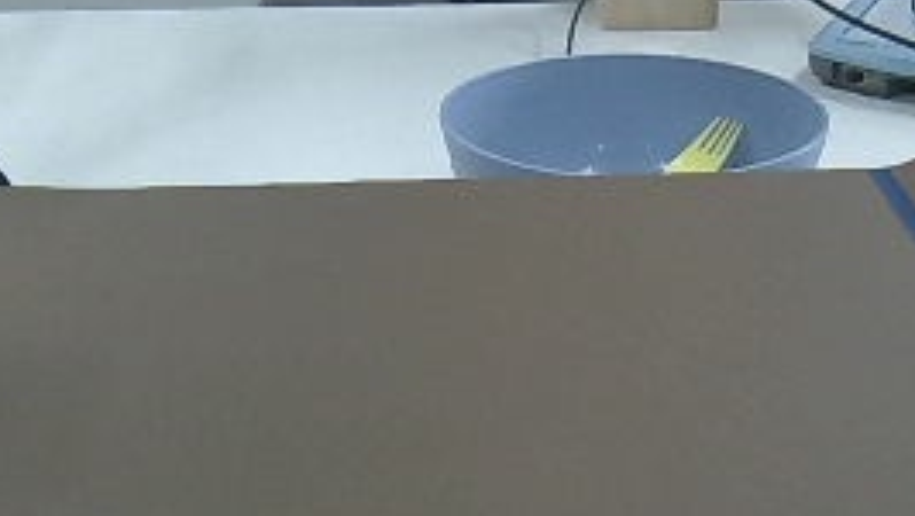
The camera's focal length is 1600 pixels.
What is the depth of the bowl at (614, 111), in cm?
82.1
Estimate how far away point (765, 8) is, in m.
1.334
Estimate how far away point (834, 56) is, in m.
1.142
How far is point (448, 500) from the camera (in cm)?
47.9
